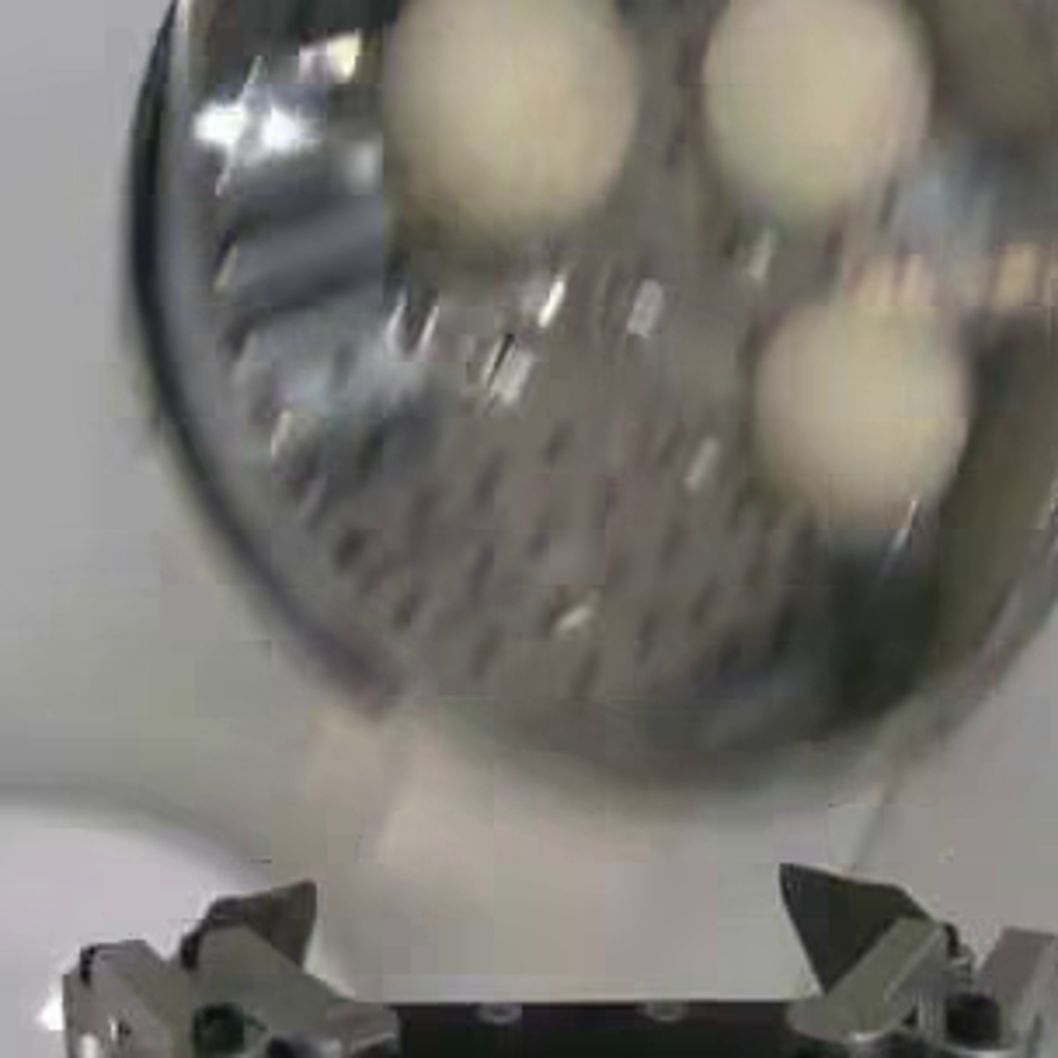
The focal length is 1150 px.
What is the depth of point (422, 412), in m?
0.333
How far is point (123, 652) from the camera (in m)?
0.441
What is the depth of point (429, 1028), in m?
0.159
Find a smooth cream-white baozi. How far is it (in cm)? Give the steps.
Pixel: (513, 71)
Opposite edges: (384, 107), (638, 107)
Apparent size = 638 - 384 = 254 px
Real size ≈ 6.9 cm
Distance = focal length × real size / apparent size = 1150 × 6.9 / 254 = 31.2 cm
